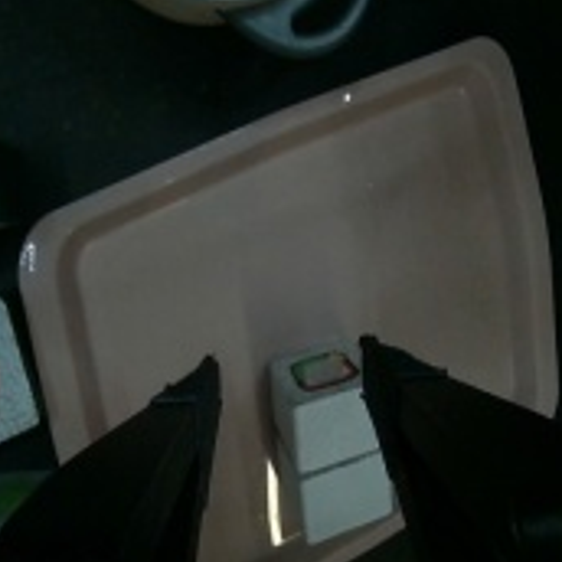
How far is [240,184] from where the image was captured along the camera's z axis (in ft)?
0.726

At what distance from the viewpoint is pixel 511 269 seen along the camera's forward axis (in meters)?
0.263

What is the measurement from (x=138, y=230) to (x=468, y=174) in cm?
15.7

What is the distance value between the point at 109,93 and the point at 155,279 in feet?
0.193

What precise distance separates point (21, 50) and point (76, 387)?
9.8 cm

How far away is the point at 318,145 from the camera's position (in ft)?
0.750

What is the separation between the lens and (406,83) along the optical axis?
23.0 cm

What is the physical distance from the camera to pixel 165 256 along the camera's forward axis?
0.217 meters

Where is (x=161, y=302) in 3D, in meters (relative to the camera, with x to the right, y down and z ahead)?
(-0.051, 0.007, 0.218)

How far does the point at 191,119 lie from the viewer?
0.698 feet

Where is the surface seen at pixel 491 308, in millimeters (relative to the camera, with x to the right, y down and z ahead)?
(108, 11, 262)

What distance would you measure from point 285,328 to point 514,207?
0.413 ft

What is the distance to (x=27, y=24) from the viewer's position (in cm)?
19.2

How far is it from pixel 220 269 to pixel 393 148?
0.091 metres

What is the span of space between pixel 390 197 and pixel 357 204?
0.017m

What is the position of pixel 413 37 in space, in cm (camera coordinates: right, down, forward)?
(6.2, -8.5, 23.9)

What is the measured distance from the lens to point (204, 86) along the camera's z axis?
21.2cm

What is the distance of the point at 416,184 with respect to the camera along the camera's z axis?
0.799 ft
